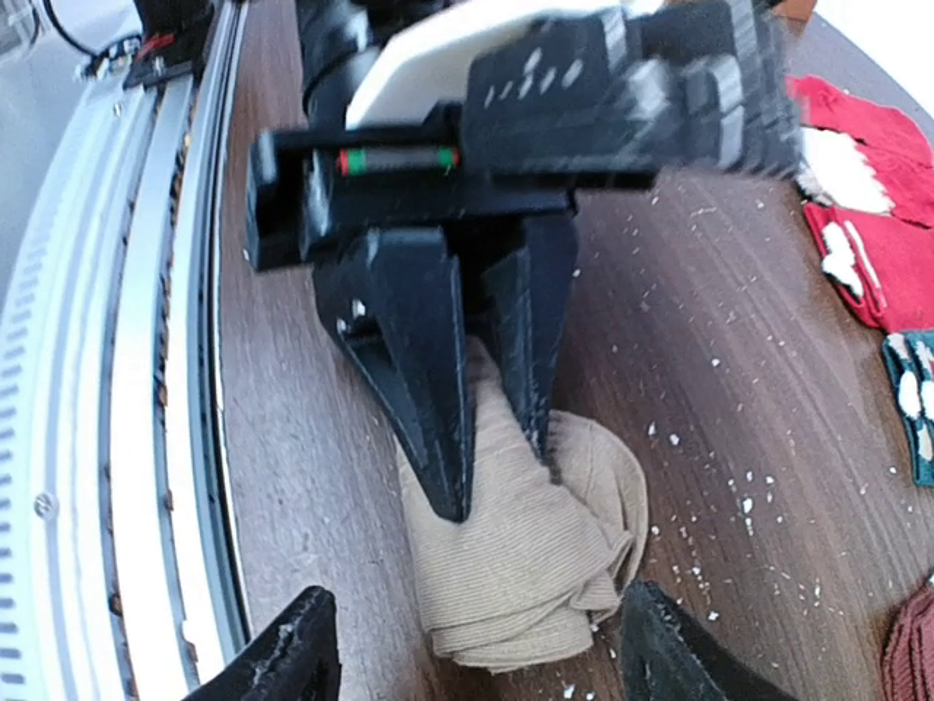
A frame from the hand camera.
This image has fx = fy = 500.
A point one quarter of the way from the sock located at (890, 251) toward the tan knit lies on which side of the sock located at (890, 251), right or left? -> left
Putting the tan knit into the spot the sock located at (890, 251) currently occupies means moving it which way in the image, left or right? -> right
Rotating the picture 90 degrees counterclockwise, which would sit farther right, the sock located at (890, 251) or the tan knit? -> the tan knit
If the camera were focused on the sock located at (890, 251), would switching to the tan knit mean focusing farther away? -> no
